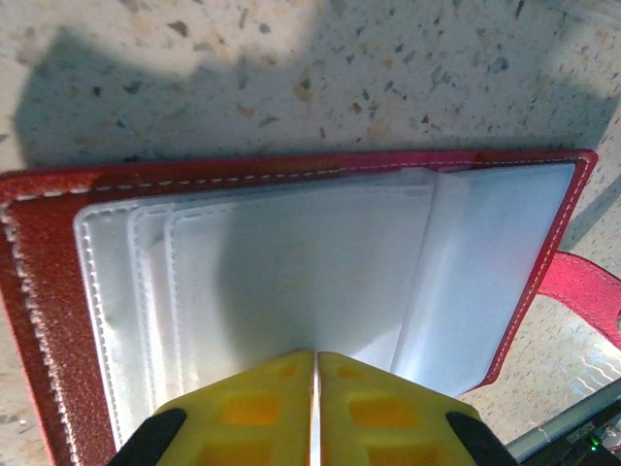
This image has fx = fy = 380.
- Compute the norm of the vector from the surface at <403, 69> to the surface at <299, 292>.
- About 0.052 meters.
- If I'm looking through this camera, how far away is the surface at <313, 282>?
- About 0.084 meters.
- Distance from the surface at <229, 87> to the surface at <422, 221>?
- About 0.056 meters.
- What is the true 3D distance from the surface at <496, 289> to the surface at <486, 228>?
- About 0.031 meters.
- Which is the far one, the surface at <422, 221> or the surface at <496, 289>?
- The surface at <496, 289>.
